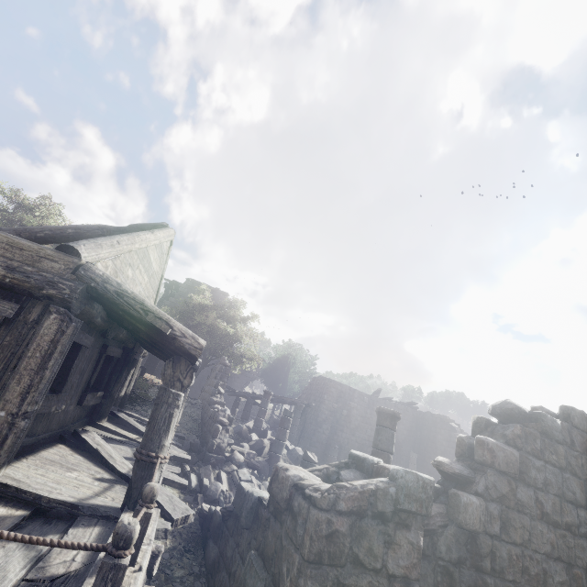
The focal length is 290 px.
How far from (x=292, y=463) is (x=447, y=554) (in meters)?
12.4

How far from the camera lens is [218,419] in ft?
38.4

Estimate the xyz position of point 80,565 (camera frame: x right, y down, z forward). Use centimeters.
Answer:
(-218, 279, 301)

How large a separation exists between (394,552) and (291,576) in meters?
1.11

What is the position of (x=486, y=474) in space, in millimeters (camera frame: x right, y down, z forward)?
(2783, 2611, 4230)

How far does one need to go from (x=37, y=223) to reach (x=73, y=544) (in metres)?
22.3

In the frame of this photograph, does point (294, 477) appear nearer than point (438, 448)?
Yes

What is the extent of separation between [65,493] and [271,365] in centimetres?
3529

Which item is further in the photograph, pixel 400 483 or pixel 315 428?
pixel 315 428

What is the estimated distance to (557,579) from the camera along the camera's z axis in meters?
4.20

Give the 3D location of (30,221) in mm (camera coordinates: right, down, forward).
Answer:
(-15822, -4335, 17672)

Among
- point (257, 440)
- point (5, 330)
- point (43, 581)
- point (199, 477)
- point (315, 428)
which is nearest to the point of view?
point (43, 581)

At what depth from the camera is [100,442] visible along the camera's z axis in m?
6.36

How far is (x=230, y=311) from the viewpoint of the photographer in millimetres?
20328

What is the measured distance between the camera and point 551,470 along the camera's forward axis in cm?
471

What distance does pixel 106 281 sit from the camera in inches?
195

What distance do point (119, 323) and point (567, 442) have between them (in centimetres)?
892

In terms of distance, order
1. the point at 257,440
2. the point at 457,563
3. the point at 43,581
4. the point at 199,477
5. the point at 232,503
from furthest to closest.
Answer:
the point at 257,440 > the point at 199,477 > the point at 232,503 > the point at 457,563 > the point at 43,581

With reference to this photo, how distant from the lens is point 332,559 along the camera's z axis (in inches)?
113

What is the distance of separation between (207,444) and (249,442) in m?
3.54

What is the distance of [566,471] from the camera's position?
482 cm

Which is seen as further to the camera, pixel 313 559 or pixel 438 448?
pixel 438 448

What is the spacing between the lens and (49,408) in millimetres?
5188
